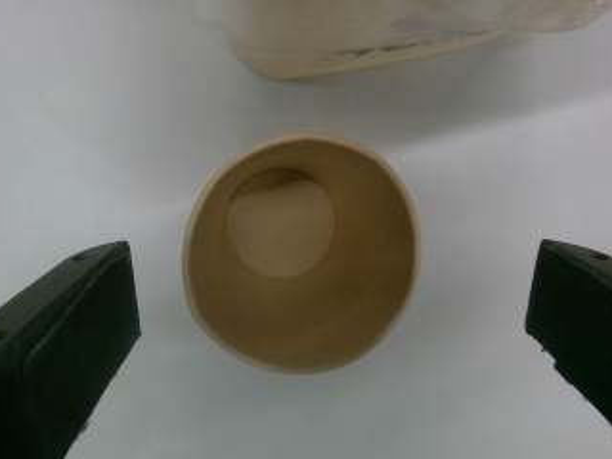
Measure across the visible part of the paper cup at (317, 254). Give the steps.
Actual size ≈ 7.2 cm
Opposite edges: (184, 254), (417, 254)
Size in the image = 417 - 184 = 233 px
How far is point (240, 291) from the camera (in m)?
0.169
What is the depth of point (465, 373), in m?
0.233
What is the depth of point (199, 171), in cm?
19.4
